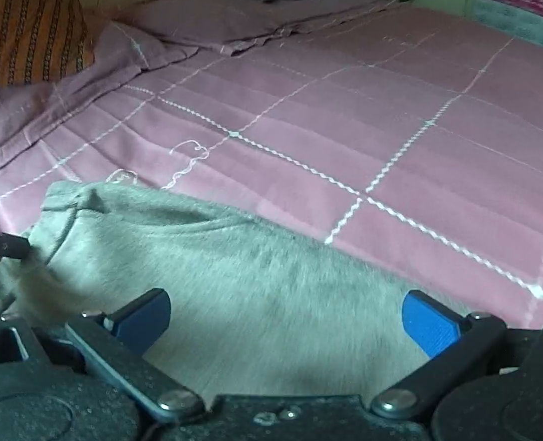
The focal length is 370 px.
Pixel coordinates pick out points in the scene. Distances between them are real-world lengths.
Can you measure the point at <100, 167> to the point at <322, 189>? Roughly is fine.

0.24 meters

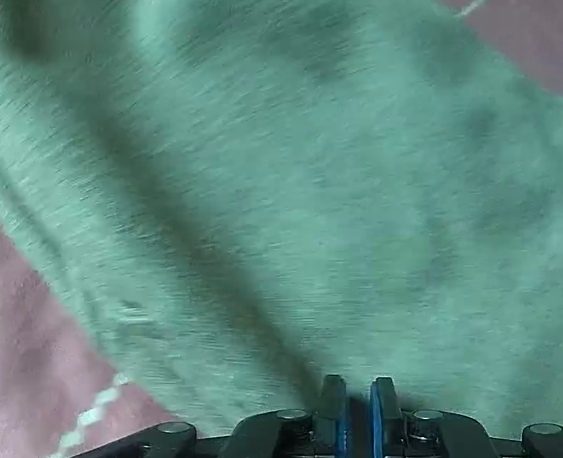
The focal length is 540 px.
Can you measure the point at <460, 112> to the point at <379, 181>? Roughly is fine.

0.05 meters

